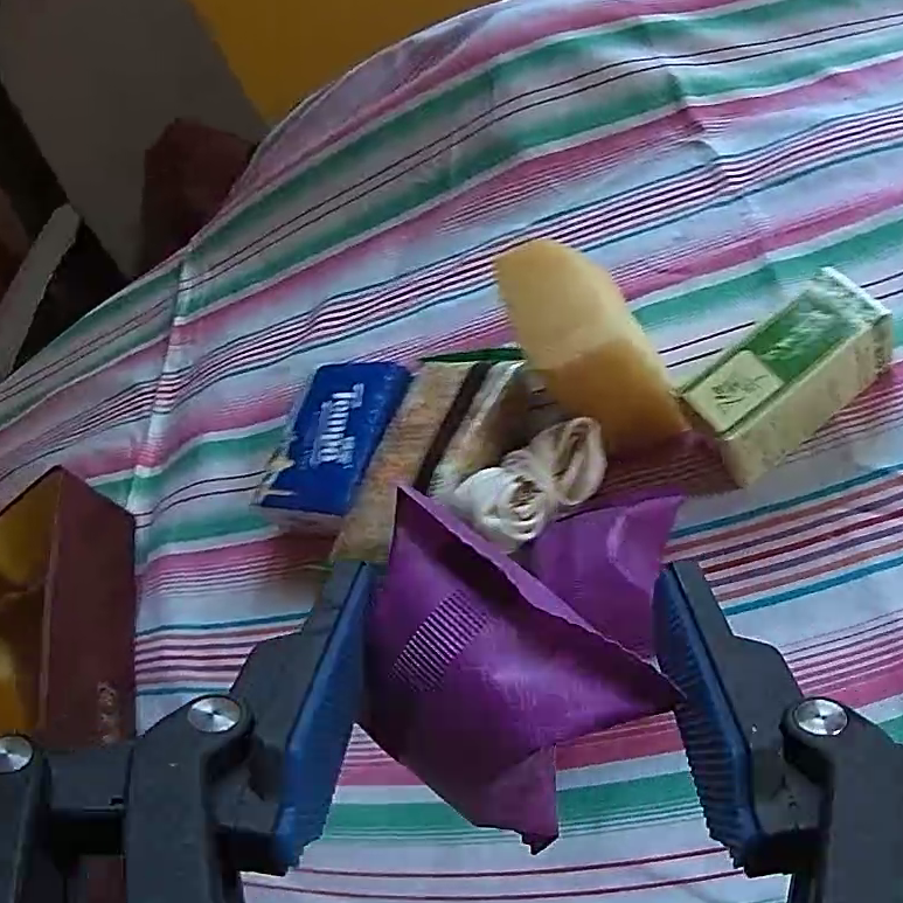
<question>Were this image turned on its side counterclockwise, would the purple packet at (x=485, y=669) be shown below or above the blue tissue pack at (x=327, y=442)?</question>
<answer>Above</answer>
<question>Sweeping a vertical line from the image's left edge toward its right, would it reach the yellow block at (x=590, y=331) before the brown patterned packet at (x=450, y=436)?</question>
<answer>No</answer>
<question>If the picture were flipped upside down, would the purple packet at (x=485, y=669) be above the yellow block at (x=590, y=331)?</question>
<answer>Yes</answer>
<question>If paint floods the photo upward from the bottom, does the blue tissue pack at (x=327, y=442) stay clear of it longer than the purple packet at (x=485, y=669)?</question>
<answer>Yes</answer>
